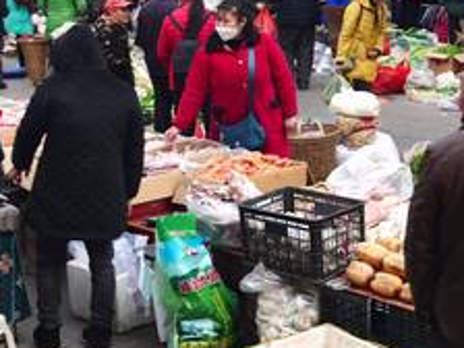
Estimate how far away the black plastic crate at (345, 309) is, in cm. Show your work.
Opposite edges: (319, 297), (370, 319)
Actual size ~ 28.9 cm
Size in the image = sqrt((370 - 319)**2 + (319 - 297)**2) = 56 px
Focal length ~ 1130 px
Distance from the camera = focal length * actual size / size in the image = 1130 * 28.9 / 56 = 583.2 cm
